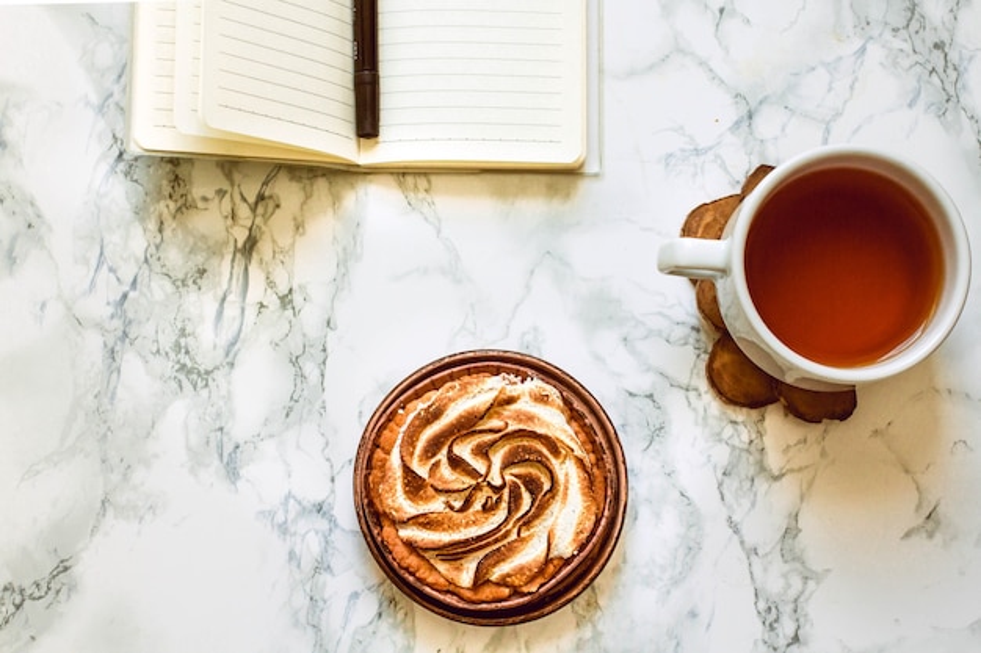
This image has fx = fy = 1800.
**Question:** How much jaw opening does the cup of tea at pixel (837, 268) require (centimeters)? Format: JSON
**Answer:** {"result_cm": 9.5}

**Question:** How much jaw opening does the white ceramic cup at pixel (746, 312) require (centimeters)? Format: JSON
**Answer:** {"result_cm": 9.3}

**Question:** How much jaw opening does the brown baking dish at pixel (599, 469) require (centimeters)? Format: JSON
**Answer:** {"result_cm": 11.3}

